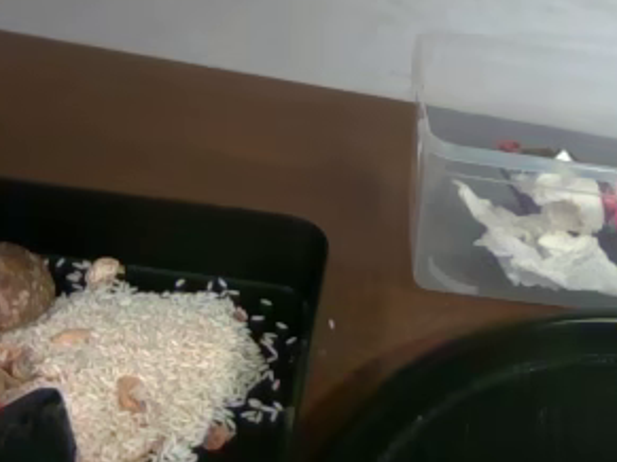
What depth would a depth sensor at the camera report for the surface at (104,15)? 25.4 inches
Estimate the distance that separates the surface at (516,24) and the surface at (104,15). 14.6 inches
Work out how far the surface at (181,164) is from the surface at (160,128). 2.3 inches
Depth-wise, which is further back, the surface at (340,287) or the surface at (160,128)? the surface at (160,128)
